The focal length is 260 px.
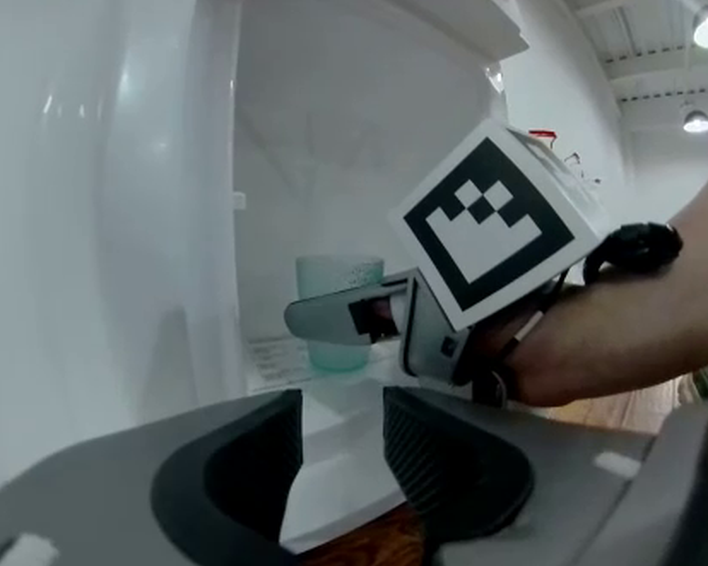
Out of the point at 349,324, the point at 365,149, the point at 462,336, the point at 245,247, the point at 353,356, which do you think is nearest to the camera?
the point at 462,336

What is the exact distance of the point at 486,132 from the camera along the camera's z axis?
9.0cm

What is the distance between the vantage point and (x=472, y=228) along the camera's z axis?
0.325 feet

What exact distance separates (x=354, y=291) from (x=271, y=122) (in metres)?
0.23

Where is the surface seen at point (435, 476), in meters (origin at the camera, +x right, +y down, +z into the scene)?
(0.030, 0.068, 0.080)

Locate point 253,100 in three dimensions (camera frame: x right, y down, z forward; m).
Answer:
(-0.104, -0.201, 0.227)

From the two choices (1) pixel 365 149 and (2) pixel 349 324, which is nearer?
(2) pixel 349 324

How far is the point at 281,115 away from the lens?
0.821 ft

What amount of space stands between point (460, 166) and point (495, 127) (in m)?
0.02

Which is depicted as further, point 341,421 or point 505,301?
point 341,421

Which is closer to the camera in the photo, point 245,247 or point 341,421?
point 341,421

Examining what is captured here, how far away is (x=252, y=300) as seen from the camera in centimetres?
27.2

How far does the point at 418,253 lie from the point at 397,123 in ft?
0.90

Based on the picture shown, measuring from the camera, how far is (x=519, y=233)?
8.9 centimetres

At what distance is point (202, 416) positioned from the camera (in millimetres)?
74

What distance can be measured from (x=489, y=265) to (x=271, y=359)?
0.21 meters

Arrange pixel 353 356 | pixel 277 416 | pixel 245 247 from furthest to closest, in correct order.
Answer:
pixel 245 247 > pixel 353 356 > pixel 277 416

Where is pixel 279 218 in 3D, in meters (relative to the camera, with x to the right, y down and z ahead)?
(-0.083, -0.073, 0.274)

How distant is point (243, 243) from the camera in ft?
0.84

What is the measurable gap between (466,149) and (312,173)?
22.5cm

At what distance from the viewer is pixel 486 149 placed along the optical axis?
92 mm

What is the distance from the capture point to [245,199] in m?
0.25

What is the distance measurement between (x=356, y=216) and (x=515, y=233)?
255 mm
